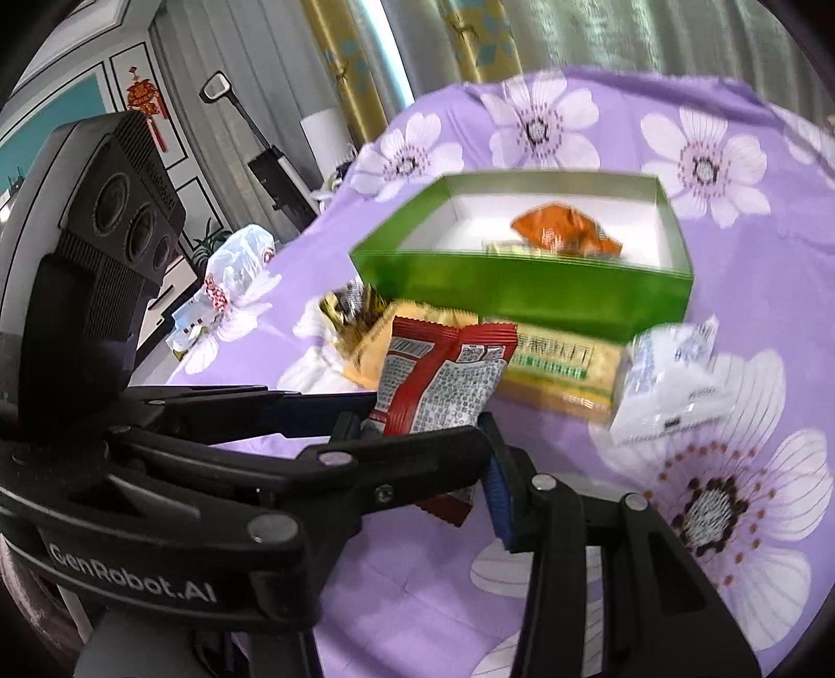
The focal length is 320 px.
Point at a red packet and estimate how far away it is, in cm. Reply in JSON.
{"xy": [442, 373], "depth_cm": 12.5}
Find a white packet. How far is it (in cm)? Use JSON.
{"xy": [671, 387], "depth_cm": 12.6}
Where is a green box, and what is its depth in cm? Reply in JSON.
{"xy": [424, 255], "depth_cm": 23.0}
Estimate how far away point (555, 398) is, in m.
0.18
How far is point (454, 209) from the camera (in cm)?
40.4
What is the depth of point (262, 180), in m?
1.14
